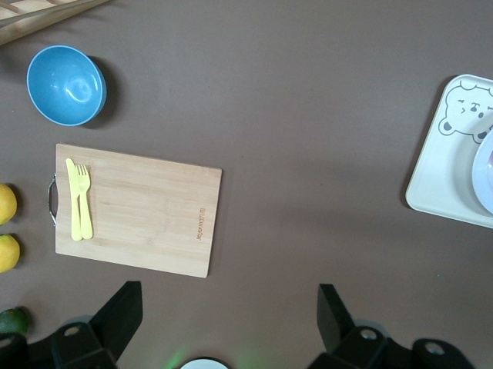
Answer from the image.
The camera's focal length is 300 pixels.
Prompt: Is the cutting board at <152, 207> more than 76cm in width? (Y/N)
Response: N

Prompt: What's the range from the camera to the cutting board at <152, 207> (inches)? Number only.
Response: 23.9

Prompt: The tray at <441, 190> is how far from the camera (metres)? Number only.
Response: 0.592

